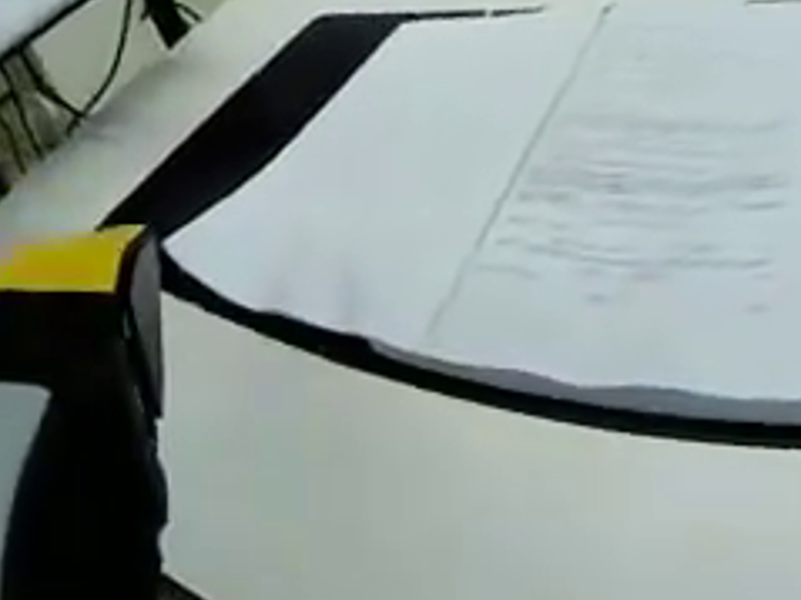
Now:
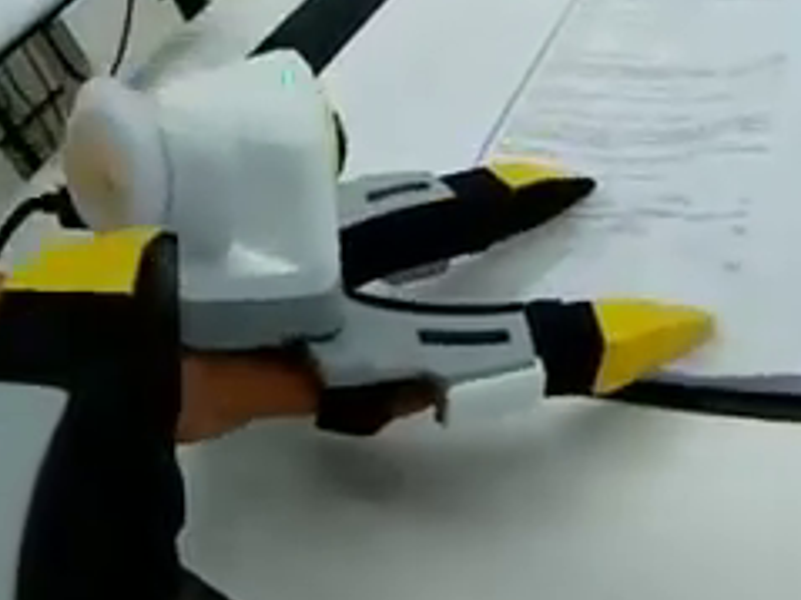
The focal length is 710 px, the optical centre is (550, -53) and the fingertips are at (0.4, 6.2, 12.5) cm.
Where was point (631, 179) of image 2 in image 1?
[652, 227]
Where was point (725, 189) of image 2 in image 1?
[744, 239]
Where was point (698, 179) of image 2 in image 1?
[718, 229]
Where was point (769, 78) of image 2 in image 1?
[780, 138]
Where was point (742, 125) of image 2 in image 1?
[757, 181]
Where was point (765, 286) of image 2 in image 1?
[787, 327]
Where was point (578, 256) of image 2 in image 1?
[605, 300]
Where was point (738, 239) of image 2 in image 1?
[760, 284]
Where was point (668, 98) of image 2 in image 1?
[684, 152]
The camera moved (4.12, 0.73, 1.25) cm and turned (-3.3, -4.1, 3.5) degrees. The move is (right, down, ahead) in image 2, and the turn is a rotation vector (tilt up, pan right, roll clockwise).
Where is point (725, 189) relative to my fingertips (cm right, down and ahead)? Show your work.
Match in image 1: (744, 239)
Lens distortion: too large to triangulate
Depth by eye ≈ 27.0 cm
Right of the camera ≈ 7.1 cm
Down from the camera ≈ 9.8 cm
From the fingertips = (right, down, depth) - fingertips = (7.1, 9.8, 27.0) - (0.4, 6.2, 12.5) = (6.7, 3.6, 14.5) cm
Would closing now pinch that exact spot? no
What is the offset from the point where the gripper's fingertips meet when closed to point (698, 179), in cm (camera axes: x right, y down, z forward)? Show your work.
Match in image 1: (718, 229)
Lens distortion: too large to triangulate
Depth by eye ≈ 28.1 cm
Right of the camera ≈ 6.2 cm
Down from the camera ≈ 9.7 cm
From the fingertips = (right, down, depth) - fingertips = (6.2, 9.7, 28.1) - (0.4, 6.2, 12.5) = (5.8, 3.5, 15.6) cm
Would closing now pinch that exact spot? no
